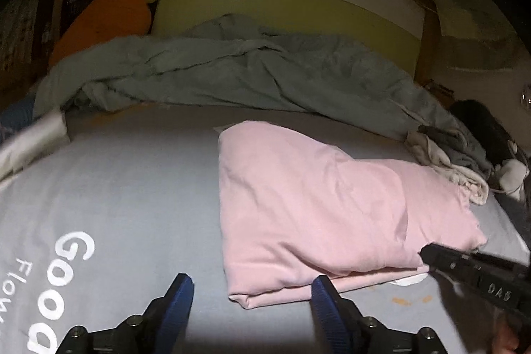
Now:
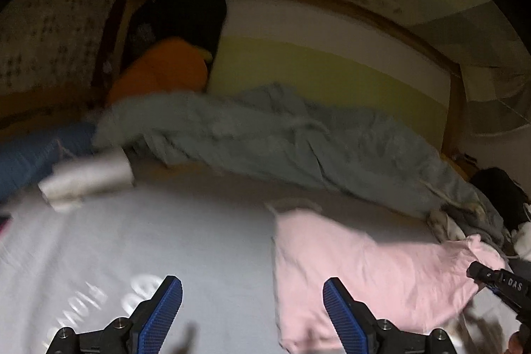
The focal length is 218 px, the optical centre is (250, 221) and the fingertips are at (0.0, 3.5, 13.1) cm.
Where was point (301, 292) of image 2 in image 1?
[252, 220]
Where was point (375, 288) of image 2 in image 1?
[355, 210]
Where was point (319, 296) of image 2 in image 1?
[278, 227]
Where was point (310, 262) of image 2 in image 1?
[262, 179]
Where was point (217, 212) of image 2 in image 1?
[157, 144]
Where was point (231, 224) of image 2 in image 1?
[172, 153]
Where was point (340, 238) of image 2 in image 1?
[302, 148]
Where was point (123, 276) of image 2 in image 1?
[48, 240]
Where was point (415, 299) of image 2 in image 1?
[406, 228]
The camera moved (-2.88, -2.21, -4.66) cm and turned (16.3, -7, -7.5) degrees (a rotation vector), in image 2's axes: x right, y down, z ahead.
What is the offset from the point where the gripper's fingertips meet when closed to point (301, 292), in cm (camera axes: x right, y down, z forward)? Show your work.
In image 1: (252, 220)
Lens distortion: too large to triangulate
Depth ≈ 19.0 cm
Right of the camera ≈ 4.8 cm
Down from the camera ≈ 6.5 cm
From the fingertips = (right, down, depth) - fingertips = (4.8, 6.5, 19.0) - (0.0, 3.5, 13.1) = (4.8, 3.0, 5.9) cm
Between the fingers? no
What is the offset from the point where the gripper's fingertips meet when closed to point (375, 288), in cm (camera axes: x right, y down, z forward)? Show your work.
In image 1: (355, 210)
Lens distortion: too large to triangulate
Depth ≈ 18.8 cm
Right of the camera ≈ 12.7 cm
Down from the camera ≈ 6.9 cm
From the fingertips = (right, down, depth) - fingertips = (12.7, 6.9, 18.8) - (0.0, 3.5, 13.1) = (12.7, 3.4, 5.7) cm
Between the fingers? no
